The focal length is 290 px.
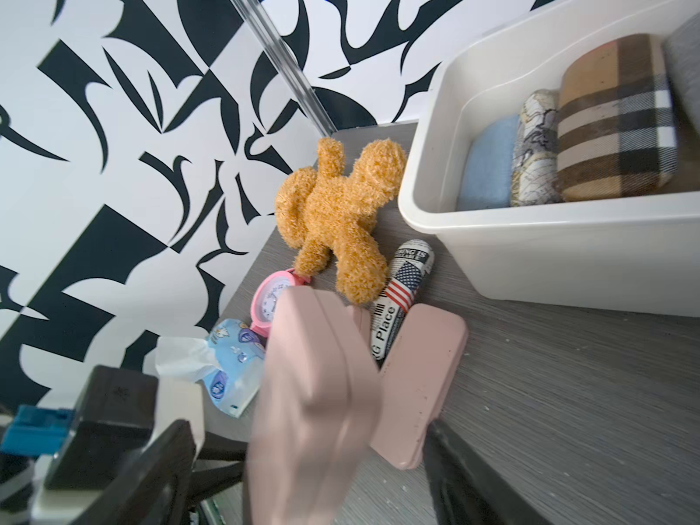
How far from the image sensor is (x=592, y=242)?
0.696ft

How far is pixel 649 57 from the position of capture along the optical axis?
0.26 meters

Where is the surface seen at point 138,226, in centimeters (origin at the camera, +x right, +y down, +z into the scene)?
(-41.4, -6.6, 52.9)

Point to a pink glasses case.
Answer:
(316, 386)

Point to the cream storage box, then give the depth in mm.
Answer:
(544,218), 197 mm

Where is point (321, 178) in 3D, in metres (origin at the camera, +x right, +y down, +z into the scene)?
(-0.052, -0.136, 0.509)

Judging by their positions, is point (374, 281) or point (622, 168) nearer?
point (622, 168)

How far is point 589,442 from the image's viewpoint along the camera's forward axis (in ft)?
0.89

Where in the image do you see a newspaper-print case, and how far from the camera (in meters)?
(401, 291), 0.383 meters

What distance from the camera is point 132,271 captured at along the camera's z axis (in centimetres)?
53.7

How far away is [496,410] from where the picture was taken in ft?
1.02

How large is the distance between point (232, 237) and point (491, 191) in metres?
0.56

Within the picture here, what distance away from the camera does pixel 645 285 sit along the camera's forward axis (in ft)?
0.80

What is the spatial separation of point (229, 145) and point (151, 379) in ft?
1.95

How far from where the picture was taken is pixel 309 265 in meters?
0.49

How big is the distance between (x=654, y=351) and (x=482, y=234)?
0.637 feet

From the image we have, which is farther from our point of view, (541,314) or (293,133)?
(293,133)

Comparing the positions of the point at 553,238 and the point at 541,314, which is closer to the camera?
the point at 553,238

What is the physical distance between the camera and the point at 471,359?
1.135ft

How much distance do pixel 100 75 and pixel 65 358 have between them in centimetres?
47.4
